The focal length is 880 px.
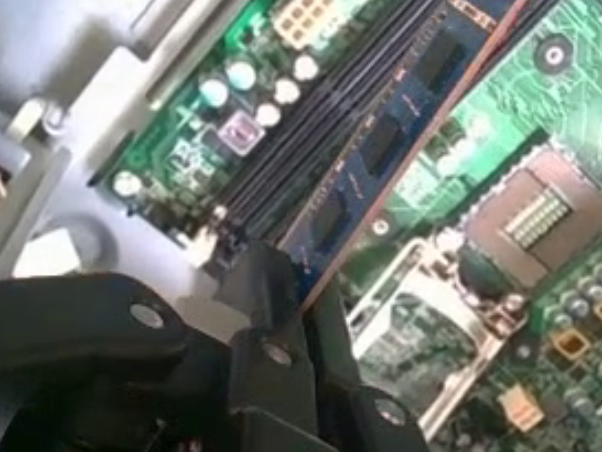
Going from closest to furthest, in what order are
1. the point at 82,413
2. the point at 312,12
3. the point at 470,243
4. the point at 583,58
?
1. the point at 82,413
2. the point at 312,12
3. the point at 583,58
4. the point at 470,243

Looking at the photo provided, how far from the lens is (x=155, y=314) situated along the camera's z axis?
0.111 meters

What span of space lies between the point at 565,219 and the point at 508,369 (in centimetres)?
6.1

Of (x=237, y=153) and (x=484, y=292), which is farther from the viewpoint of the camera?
(x=484, y=292)

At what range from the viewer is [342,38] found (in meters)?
0.266

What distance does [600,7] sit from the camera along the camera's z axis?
10.73 inches

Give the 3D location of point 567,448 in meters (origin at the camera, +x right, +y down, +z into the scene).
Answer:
(0.104, 0.087, 0.338)

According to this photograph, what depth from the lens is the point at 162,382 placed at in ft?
0.347

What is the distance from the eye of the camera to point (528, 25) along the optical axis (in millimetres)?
269

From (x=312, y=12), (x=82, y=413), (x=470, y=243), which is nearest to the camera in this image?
(x=82, y=413)

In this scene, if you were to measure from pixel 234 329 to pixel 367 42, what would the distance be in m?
0.156

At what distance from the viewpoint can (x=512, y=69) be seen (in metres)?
0.278

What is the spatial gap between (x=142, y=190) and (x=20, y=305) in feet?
0.630

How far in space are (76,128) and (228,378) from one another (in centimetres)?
18.8

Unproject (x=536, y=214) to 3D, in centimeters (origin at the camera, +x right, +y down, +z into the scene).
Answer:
(7.8, -0.3, 29.7)

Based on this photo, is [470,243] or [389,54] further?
[470,243]

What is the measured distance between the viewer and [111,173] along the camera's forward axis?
11.14 inches

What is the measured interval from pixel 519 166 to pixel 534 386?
3.51 inches

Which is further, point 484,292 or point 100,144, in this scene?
point 484,292

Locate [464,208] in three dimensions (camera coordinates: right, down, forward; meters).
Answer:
(0.054, -0.005, 0.296)

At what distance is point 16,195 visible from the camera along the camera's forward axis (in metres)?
0.243

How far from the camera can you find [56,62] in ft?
0.926

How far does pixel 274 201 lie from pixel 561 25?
0.332 feet
